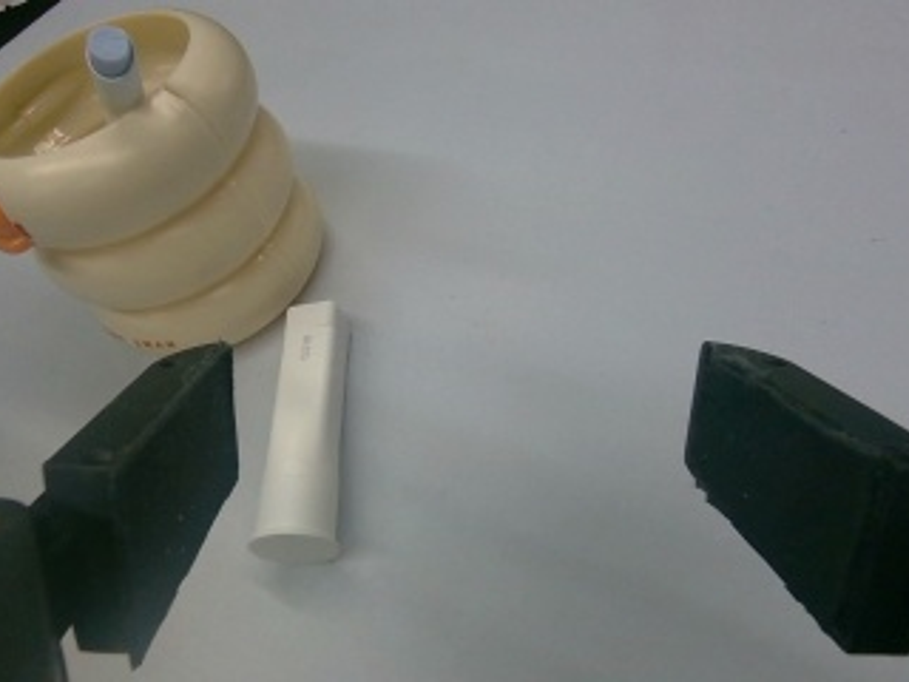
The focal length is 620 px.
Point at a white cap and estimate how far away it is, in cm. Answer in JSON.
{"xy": [305, 427], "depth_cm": 19.3}
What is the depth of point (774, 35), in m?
0.273
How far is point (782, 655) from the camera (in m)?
0.148
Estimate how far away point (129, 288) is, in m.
0.207
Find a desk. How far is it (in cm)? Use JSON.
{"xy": [657, 171], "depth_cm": 24.5}
